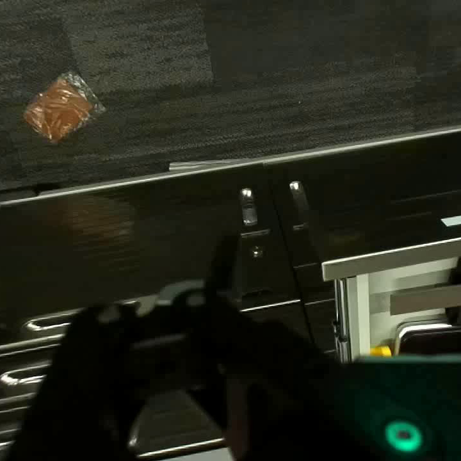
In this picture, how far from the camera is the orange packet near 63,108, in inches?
47.2 in
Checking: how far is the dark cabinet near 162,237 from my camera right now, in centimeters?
85.8 cm
